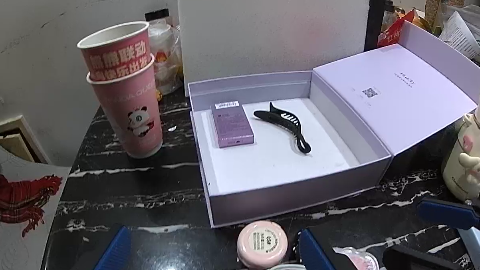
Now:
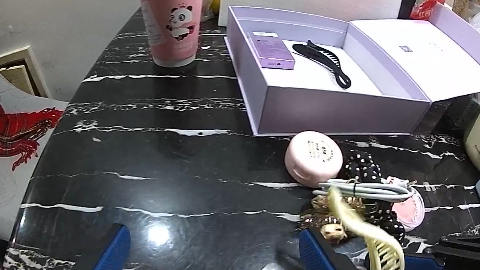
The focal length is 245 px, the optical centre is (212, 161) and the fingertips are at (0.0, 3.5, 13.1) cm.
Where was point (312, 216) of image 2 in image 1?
out of view
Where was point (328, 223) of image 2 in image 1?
out of view
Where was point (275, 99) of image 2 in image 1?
[221, 205]
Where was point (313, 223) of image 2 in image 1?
out of view
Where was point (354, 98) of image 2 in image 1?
[298, 184]
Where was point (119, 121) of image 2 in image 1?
[101, 221]
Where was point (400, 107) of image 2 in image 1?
[355, 173]
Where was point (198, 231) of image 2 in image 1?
out of view
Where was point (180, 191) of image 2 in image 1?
out of view
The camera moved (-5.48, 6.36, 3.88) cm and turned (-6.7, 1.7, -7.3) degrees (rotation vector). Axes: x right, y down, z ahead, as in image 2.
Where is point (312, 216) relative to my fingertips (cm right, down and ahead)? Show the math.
Match in image 1: out of view, so can't triangulate
Estimated depth ≈ 16.9 cm
Right of the camera ≈ 7.4 cm
Down from the camera ≈ 4.1 cm
From the fingertips = (right, down, depth) − fingertips = (7.4, 4.1, 16.9) − (0.0, 3.5, 13.1) = (7.4, 0.6, 3.8) cm
Is that point where the fingertips would close? no
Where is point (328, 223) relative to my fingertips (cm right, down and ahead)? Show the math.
Match in image 1: out of view, so can't triangulate
Estimated depth ≈ 15.4 cm
Right of the camera ≈ 8.1 cm
Down from the camera ≈ 4.4 cm
From the fingertips = (right, down, depth) − fingertips = (8.1, 4.4, 15.4) − (0.0, 3.5, 13.1) = (8.1, 0.9, 2.3) cm
Is that point where the fingertips would close? no
